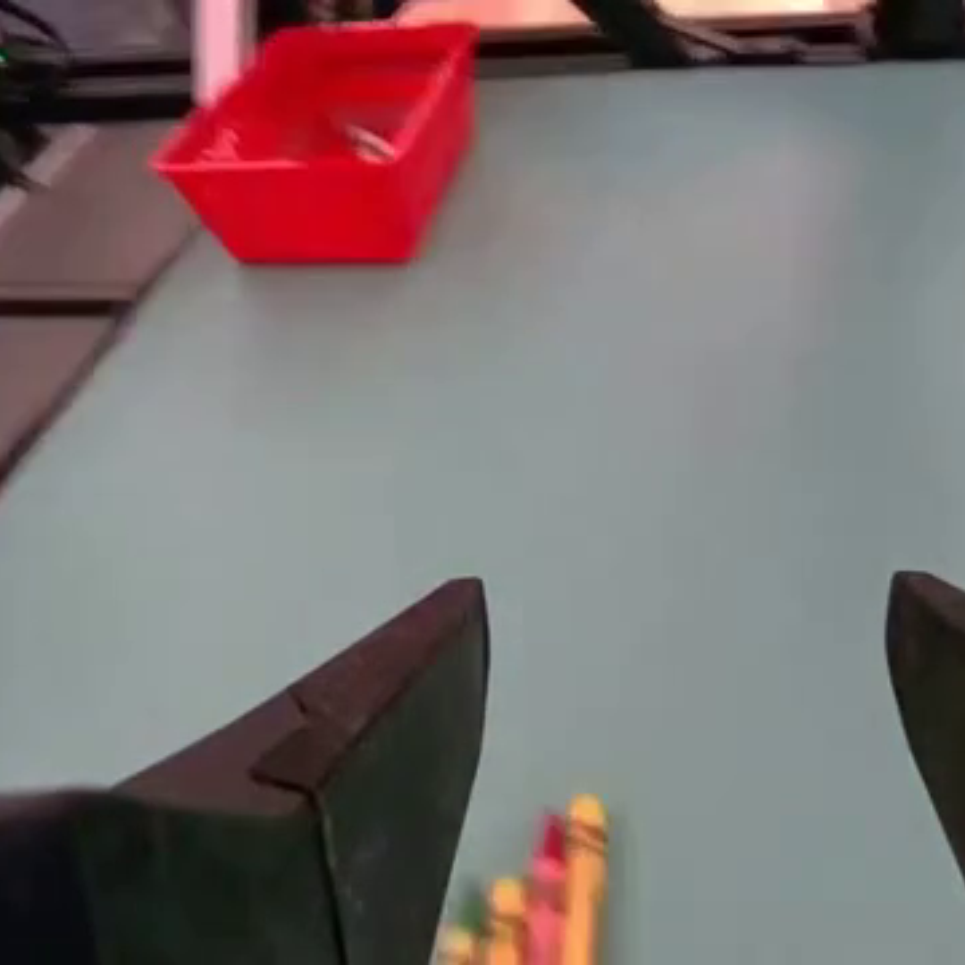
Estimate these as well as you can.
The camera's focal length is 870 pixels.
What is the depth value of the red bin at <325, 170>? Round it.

roughly 14 inches

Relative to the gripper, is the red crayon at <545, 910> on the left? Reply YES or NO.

YES

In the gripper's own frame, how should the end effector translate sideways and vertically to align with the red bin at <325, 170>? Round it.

5 inches left; 2 inches up

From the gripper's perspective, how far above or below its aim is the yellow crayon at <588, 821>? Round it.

4 inches down

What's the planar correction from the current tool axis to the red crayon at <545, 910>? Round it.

1 inch left, 4 inches down

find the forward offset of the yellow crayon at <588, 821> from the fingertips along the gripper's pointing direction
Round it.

roughly 3 inches

